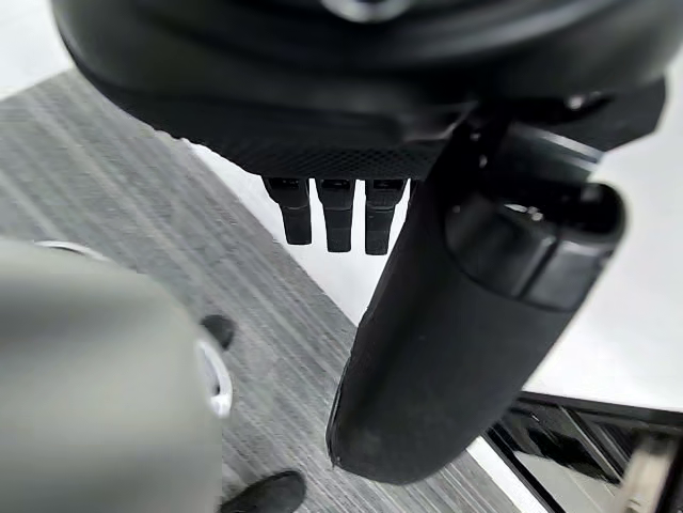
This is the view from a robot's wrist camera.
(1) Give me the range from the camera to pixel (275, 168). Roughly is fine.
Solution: 7 cm
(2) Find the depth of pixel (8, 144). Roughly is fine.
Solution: 52 cm
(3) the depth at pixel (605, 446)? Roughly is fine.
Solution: 34 cm
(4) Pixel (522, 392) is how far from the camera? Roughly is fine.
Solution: 40 cm
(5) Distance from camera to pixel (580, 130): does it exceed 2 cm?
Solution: yes
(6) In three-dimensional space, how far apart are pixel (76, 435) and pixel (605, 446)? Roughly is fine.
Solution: 46 cm
